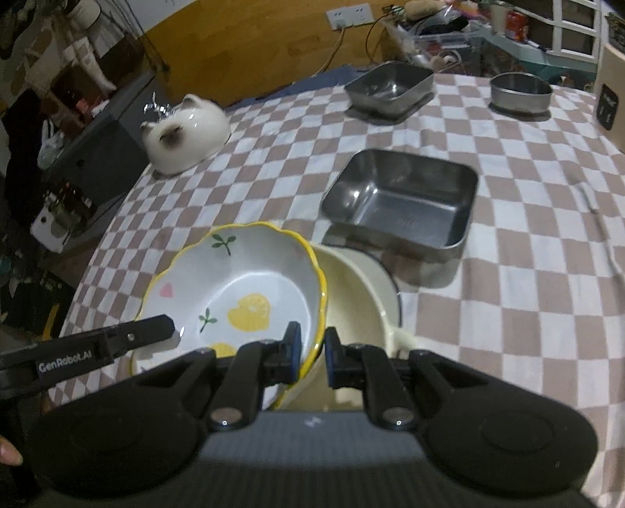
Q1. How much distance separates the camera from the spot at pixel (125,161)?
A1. 943 mm

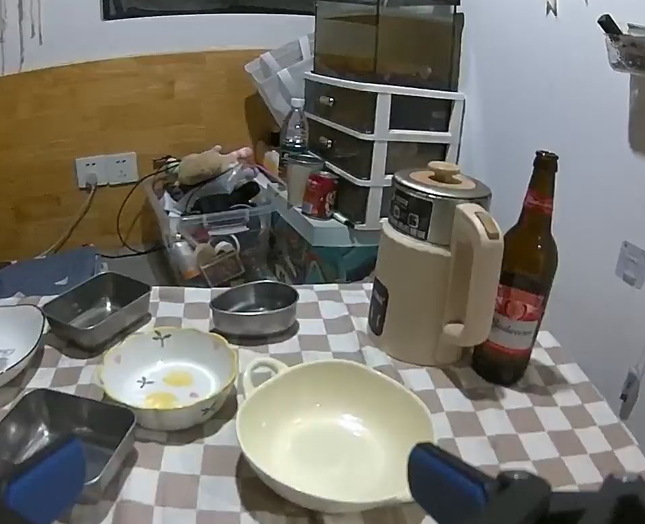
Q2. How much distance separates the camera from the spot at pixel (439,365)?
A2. 594 mm

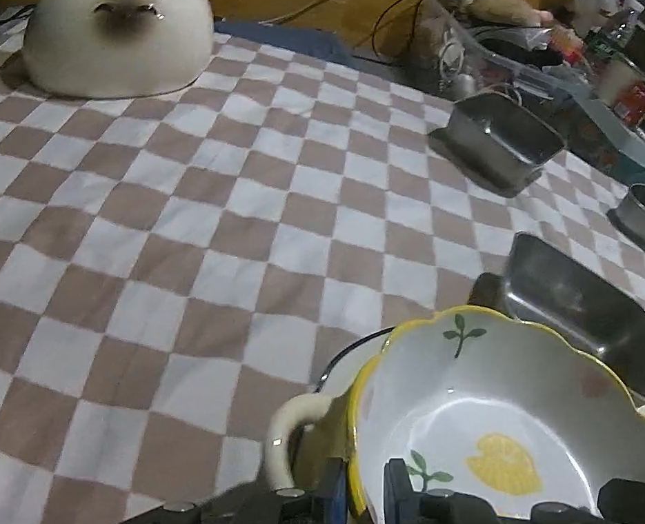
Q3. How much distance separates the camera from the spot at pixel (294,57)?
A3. 555 mm

